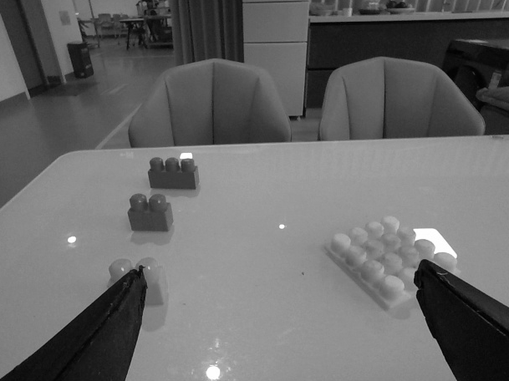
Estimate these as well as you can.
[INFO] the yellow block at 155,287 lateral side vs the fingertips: left
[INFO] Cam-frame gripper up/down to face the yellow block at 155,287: down
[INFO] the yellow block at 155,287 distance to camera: 0.400m
